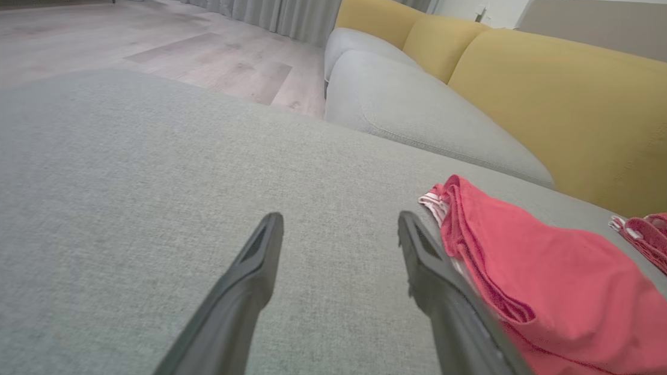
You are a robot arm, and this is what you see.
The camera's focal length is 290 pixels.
Measured in 3D, the distance from the point at (376, 368) to the point at (643, 240) is 47 cm.
From where the picture was taken, the point at (395, 120) is about 66 cm away.
Seen from the camera, the point at (28, 293) lies at a depth of 14 cm.
distance from the point at (28, 293) to the point at (547, 140) is roughly 106 cm
